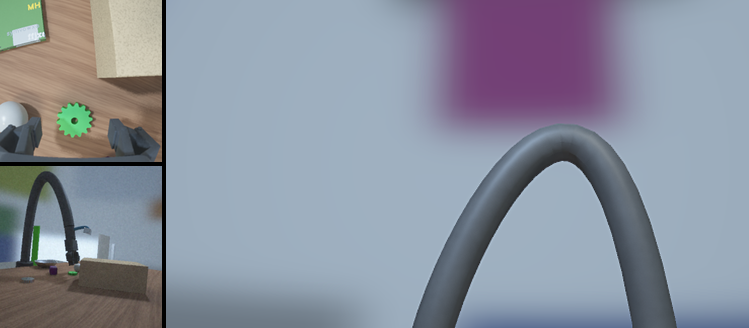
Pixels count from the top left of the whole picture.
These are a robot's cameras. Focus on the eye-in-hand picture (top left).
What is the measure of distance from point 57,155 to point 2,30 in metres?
0.188

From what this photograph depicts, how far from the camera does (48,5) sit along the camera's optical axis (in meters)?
0.181

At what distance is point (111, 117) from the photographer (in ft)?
0.616

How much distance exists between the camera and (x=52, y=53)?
0.182 metres

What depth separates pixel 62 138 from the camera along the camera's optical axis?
0.605 ft

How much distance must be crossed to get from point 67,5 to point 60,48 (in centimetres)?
6.3

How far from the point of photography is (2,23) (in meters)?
0.168

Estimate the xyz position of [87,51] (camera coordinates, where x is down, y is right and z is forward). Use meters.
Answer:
(-0.038, 0.009, 0.185)

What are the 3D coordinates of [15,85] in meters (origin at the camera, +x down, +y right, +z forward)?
(0.004, -0.086, 0.180)

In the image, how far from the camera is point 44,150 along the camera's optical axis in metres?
0.183

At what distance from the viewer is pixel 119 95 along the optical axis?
188 mm

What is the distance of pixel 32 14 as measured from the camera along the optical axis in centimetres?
17.0

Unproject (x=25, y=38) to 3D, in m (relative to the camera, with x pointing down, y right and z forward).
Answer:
(-0.055, -0.068, 0.170)

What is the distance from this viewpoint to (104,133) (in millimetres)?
188
